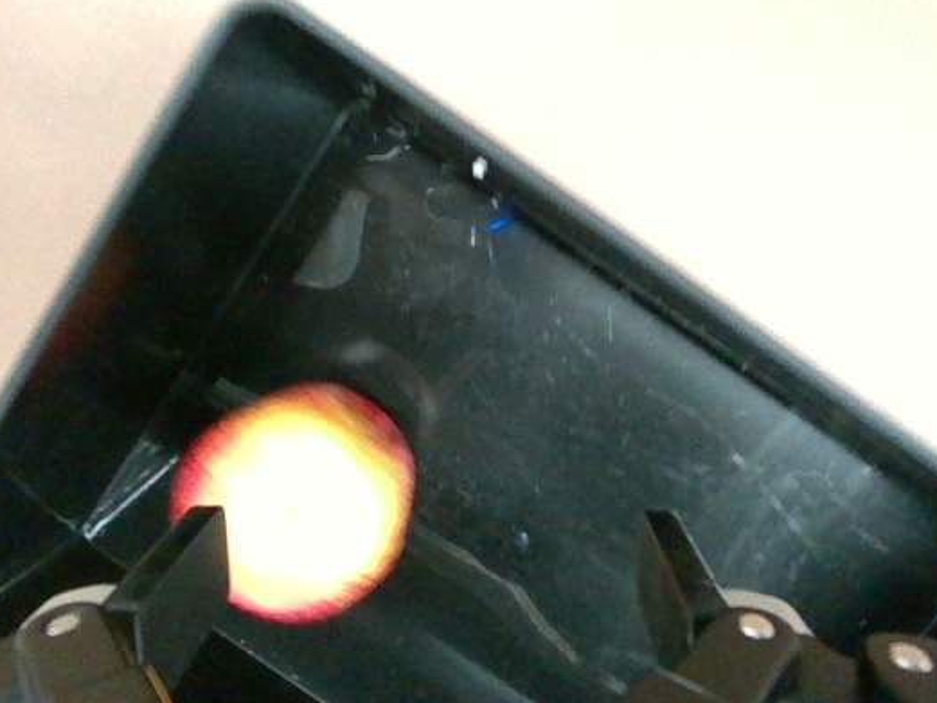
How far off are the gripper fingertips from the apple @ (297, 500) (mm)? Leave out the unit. 66
